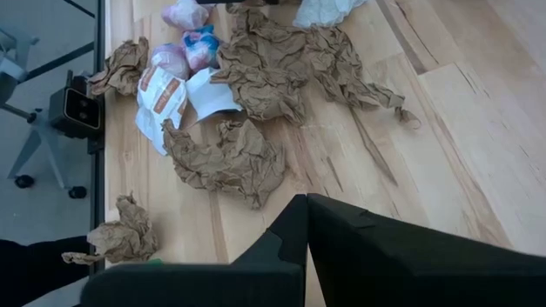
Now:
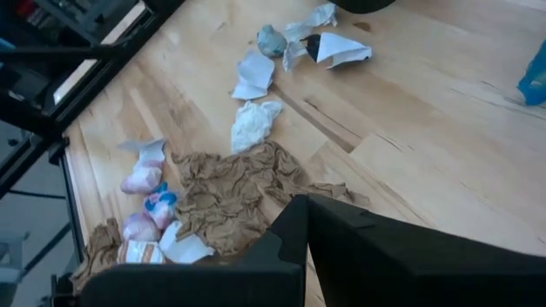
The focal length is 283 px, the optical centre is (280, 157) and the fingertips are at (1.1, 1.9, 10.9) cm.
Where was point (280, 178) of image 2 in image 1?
[341, 65]
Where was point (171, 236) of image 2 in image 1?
[205, 77]
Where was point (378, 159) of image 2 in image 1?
[446, 92]
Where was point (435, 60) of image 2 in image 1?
out of view
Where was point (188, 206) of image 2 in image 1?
[232, 55]
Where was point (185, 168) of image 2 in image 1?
[240, 17]
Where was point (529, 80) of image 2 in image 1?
out of view
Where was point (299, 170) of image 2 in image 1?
[361, 67]
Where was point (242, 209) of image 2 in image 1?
[284, 83]
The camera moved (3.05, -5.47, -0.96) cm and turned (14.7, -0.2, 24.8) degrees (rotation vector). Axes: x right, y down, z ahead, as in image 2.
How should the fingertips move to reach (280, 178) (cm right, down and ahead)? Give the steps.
Same point in image 1: (341, 65)
Lens distortion: small
Corrected for the turn = (341, 65) rotated by (-14.7, 0.2, -24.8) degrees = (312, 122)
Parallax in y = 122 - 178 = -56 px
Pixels from centre = 122 - 157 = -35 px
Depth = (focal length × move down - pixels from centre × move ahead) / parallax = (283 × (-5.47) - (-35) × (-0.96)) / (-56) = (-1548.01 - 33.6) / (-56) = -1581.61 / (-56) = 28.2 cm
Right of the camera = (x - centre x) × depth / focal length = (280 - 280) × 28.2 / 283 = 0.0 cm
Down from the camera = (y - centre y) × depth / focal length = (178 - 157) × 28.2 / 283 = 2.1 cm
From the fingertips = (right, down, depth) - fingertips = (0.0, 2.1, 28.2) - (1.1, 1.9, 10.9) = (-1.1, 0.2, 17.3) cm
Between the fingers? no
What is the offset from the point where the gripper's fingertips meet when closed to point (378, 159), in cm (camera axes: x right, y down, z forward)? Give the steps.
Same point in image 1: (446, 92)
Lens distortion: small
Corrected for the turn = (446, 92) rotated by (-14.7, 0.2, -24.8) degrees = (413, 103)
Parallax in y = 103 - 159 = -56 px
Pixels from centre = 103 - 157 = -54 px
Depth = (focal length × move down - pixels from centre × move ahead) / parallax = (283 × (-5.47) - (-54) × (-0.96)) / (-56) = (-1548.01 - 51.84) / (-56) = -1599.85 / (-56) = 28.6 cm
Right of the camera = (x - centre x) × depth / focal length = (378 - 280) × 28.6 / 283 = 9.9 cm
Down from the camera = (y - centre y) × depth / focal length = (159 - 157) × 28.6 / 283 = 0.2 cm
From the fingertips = (right, down, depth) - fingertips = (9.9, 0.2, 28.6) - (1.1, 1.9, 10.9) = (8.8, -1.7, 17.7) cm
Between the fingers? no
